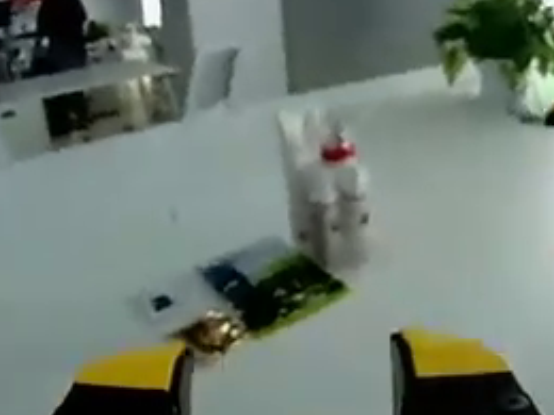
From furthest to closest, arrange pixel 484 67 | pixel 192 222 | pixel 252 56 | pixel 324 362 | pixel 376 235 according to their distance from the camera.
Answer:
pixel 252 56, pixel 484 67, pixel 192 222, pixel 376 235, pixel 324 362

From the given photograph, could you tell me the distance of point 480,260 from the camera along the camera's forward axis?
485mm

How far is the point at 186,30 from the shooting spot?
2785 mm

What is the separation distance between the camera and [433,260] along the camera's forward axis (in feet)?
1.645

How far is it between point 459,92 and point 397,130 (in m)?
0.421

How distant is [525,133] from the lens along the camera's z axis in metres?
0.853

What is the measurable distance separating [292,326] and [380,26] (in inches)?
118.98

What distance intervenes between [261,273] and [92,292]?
204 mm

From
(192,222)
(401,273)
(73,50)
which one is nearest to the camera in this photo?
(401,273)

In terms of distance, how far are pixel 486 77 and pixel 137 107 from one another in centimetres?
366.5

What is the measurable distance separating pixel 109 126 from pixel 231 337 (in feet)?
13.568

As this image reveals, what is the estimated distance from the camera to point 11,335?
429 millimetres

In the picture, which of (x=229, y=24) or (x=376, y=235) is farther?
(x=229, y=24)

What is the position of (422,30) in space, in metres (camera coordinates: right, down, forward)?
(0.971, -1.151, 2.721)

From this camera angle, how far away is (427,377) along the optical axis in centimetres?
9.2

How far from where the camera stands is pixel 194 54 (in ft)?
9.225

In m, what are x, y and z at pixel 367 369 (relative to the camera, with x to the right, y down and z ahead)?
(0.075, 0.141, 0.368)

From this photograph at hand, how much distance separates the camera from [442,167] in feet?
2.456

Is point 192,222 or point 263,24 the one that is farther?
point 263,24

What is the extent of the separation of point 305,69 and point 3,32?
3.319 meters

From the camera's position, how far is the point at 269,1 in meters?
2.912

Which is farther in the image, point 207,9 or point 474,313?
point 207,9

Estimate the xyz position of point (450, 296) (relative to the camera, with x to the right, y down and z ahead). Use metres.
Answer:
(0.176, 0.097, 0.437)
